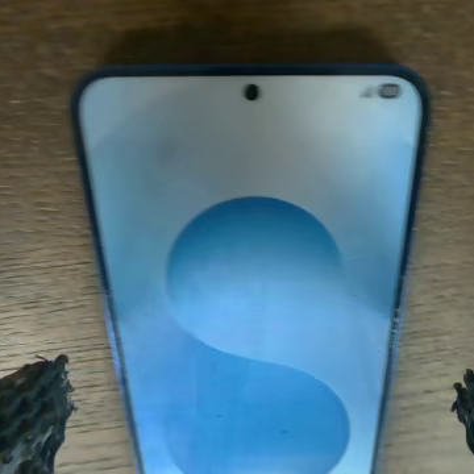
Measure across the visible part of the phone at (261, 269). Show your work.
True size ≈ 7.5 cm
Opposite edges: (100, 269), (403, 269)
Size in pixels = 403 - 100 = 303 px
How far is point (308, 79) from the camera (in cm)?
8.8
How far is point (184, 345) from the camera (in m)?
0.11
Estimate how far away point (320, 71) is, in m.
0.09
